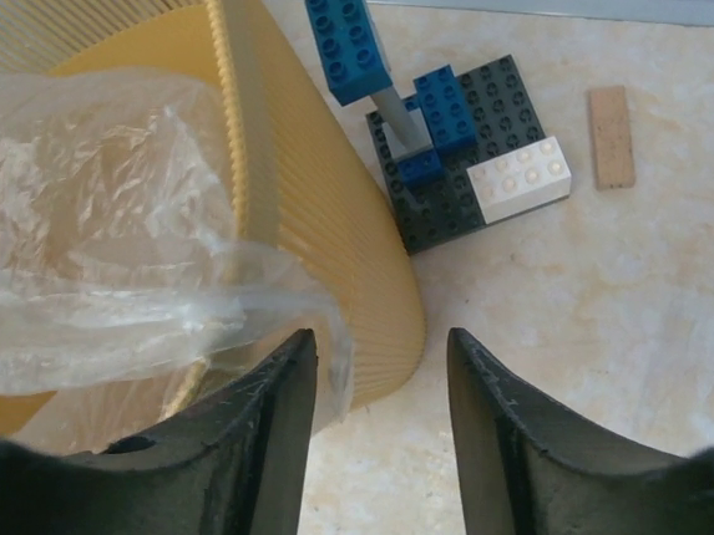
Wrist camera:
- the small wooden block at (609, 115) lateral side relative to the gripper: right
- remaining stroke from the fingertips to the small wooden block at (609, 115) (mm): 258
